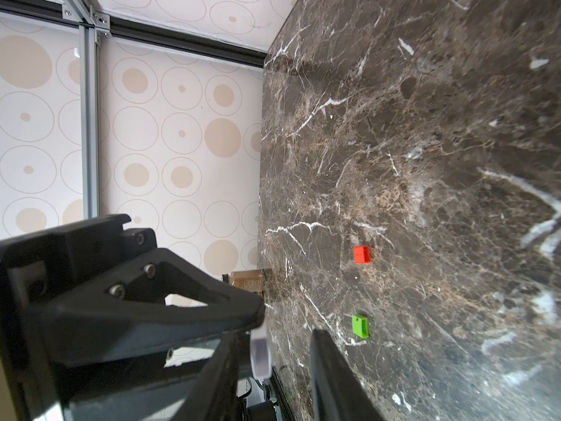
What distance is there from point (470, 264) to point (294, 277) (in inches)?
11.80

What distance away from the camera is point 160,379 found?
101mm

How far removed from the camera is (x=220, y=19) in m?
0.544

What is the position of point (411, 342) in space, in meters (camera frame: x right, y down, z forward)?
(0.111, 0.105, 0.203)

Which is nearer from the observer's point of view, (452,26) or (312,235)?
(452,26)

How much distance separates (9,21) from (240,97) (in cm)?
51.0

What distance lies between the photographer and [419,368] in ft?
0.644

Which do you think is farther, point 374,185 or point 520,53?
point 374,185

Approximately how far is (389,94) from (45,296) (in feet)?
0.913

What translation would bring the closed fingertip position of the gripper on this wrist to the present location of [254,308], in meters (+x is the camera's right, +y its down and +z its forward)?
(-0.011, -0.008, 0.012)

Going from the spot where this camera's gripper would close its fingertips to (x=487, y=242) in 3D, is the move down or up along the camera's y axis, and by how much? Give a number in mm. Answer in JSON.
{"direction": "up", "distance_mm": 31}

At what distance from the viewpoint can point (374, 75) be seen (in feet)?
0.805

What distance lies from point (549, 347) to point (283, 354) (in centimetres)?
43.5

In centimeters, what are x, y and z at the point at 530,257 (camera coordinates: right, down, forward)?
(13.8, 2.4, 13.3)

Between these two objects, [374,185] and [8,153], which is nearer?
[374,185]

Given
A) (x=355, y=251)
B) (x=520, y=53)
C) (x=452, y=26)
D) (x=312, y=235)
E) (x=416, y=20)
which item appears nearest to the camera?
(x=520, y=53)

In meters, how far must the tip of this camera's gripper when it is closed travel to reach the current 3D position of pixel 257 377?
0.016

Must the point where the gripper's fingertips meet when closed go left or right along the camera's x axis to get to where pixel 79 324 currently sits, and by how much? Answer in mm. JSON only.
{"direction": "left", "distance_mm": 77}

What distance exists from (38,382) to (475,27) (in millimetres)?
298

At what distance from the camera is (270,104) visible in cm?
57.1

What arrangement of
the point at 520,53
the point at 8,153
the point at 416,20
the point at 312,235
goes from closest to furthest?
the point at 520,53 < the point at 416,20 < the point at 312,235 < the point at 8,153

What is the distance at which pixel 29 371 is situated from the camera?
3.70 inches

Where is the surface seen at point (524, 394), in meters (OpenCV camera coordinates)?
(0.136, 0.096, 0.135)

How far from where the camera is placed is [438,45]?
0.598 ft

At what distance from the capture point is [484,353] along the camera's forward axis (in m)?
0.153

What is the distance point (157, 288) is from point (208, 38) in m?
0.670

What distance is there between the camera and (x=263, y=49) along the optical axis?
644mm
